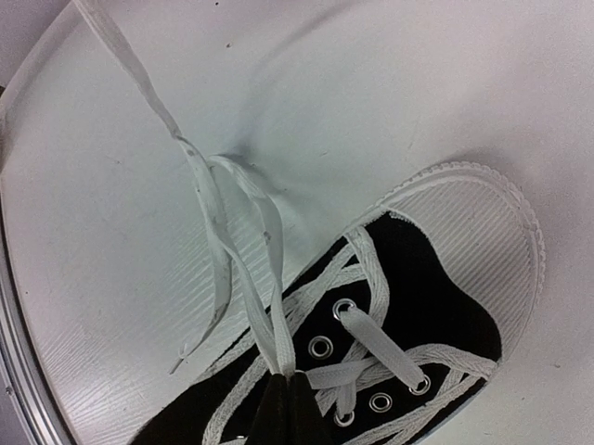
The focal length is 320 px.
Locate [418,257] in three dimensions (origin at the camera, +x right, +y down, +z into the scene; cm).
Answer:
(4.7, 1.2, 11.0)

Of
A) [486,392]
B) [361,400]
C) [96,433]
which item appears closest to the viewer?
[361,400]

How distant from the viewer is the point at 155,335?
0.617ft

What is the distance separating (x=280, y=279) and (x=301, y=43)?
0.143 metres

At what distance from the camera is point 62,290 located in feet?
0.741

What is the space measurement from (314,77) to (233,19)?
8.9 cm

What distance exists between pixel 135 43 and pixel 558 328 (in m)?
0.369

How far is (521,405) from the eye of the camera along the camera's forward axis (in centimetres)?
11.8

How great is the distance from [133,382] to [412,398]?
19.0cm

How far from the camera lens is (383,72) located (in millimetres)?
161

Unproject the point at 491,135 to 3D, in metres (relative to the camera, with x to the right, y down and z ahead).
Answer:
(0.105, -0.045, 0.140)

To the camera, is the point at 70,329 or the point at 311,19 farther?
the point at 70,329

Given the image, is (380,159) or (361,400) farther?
(380,159)

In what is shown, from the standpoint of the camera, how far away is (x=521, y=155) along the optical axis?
0.134 metres

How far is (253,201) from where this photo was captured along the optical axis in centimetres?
17.2

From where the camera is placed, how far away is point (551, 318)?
0.120m

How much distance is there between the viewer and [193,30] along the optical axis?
0.210 m
